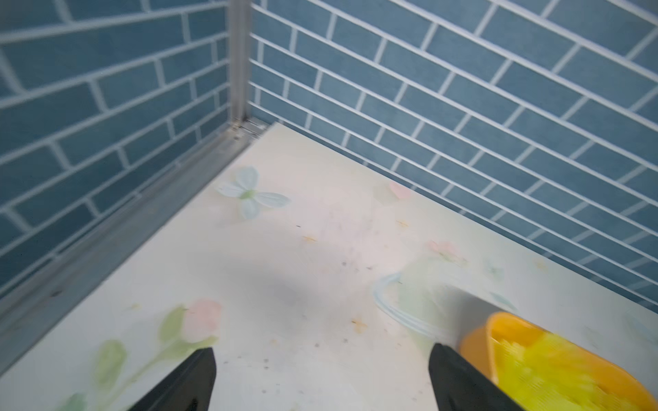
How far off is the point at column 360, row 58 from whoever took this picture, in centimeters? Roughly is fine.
41 cm
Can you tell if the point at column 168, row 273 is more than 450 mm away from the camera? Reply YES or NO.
NO
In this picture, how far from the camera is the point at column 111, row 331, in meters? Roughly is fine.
0.23 m
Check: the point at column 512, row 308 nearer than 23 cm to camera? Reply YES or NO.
NO
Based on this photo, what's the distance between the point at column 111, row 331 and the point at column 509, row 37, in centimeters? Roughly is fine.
61 cm
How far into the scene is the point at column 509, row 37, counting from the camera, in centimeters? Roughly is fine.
34 cm
